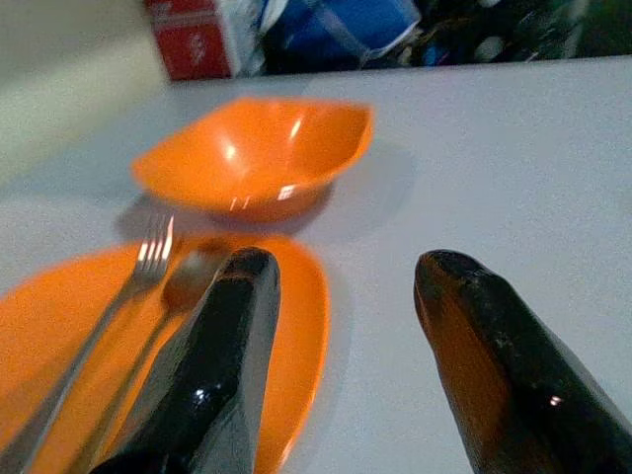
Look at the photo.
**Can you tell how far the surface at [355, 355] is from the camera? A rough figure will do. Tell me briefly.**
8 in or so.

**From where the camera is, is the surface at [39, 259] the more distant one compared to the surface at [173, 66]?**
No.

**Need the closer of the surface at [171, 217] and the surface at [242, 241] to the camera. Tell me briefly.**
Should be the surface at [242, 241].

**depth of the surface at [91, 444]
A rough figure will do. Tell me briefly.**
Depth: 7 in.

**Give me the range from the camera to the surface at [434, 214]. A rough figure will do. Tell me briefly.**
Close to 12 in.

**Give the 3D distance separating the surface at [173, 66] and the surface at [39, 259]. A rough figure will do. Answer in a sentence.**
It comes to 22 in.

